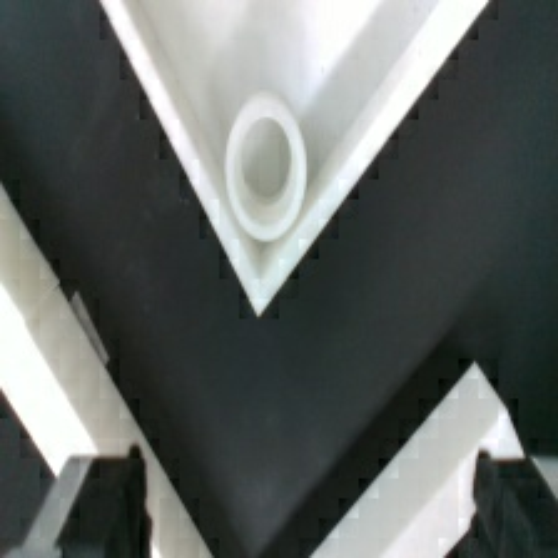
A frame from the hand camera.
point column 447, row 190 range from camera: 19.1 cm
range to point column 148, row 429: 20.7 cm
depth at point column 138, row 185: 18.6 cm
point column 379, row 384 camera range: 20.7 cm
depth of point column 412, row 332: 20.3 cm
depth reading for point column 432, row 272: 19.8 cm
camera depth of point column 531, row 195: 19.3 cm
